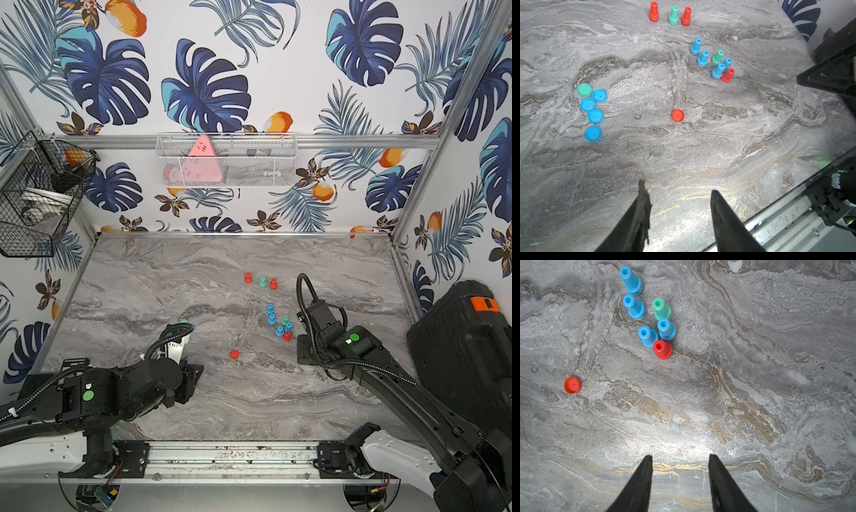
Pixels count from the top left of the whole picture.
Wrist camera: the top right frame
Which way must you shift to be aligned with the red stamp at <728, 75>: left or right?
right
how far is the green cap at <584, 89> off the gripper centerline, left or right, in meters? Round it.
left by 0.19 m
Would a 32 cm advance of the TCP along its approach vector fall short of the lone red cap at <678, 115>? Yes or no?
no
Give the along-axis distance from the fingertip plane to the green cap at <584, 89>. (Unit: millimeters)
211 mm
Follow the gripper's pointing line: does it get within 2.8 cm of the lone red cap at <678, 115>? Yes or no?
no
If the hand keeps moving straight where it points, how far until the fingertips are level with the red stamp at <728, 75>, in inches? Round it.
11 in
